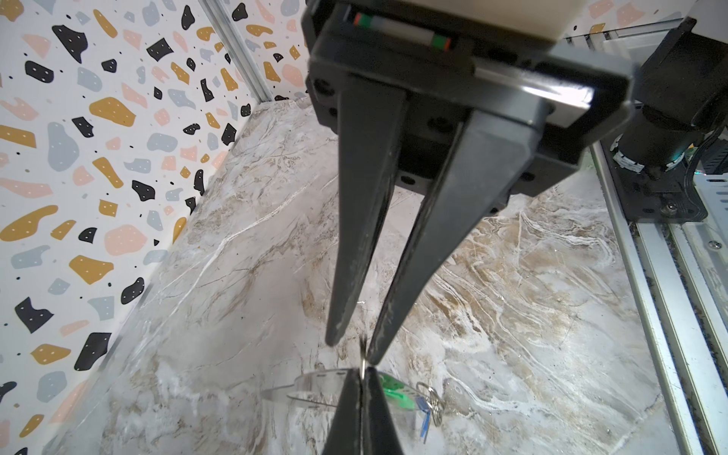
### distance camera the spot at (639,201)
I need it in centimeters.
31.9 centimeters

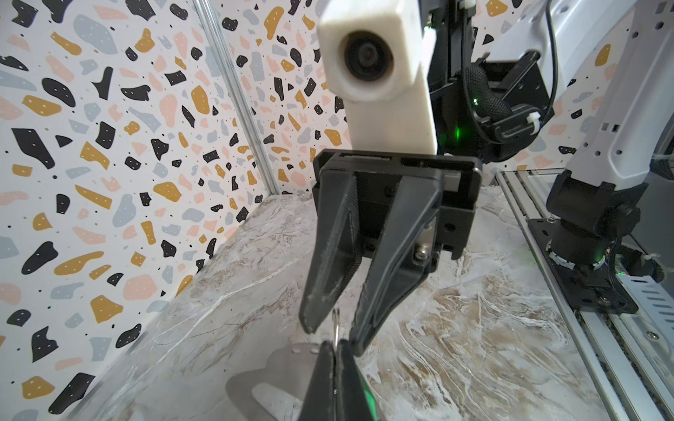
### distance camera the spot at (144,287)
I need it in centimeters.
51.0 centimeters

